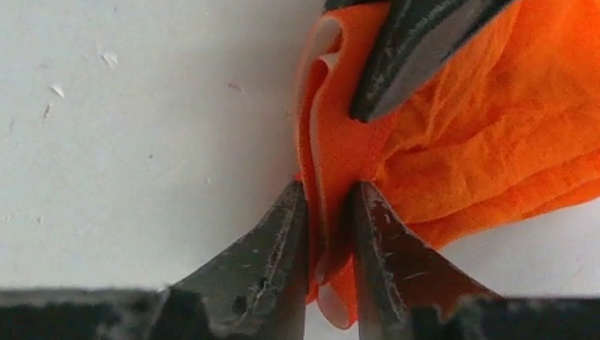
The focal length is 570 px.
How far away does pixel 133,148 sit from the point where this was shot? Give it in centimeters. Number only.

13.6

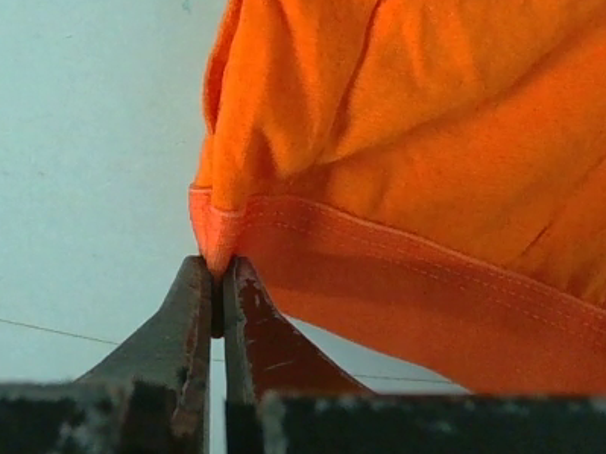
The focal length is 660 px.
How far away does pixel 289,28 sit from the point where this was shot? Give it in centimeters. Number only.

12.2

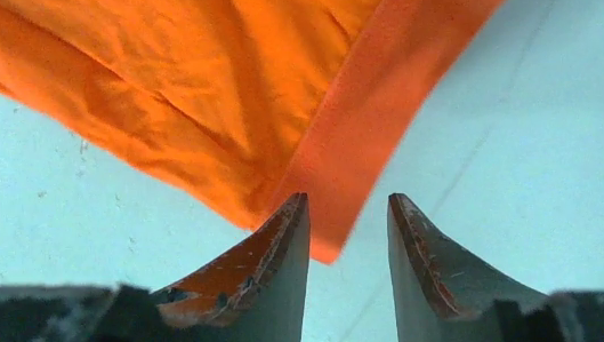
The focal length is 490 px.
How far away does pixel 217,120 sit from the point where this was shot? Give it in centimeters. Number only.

16.9

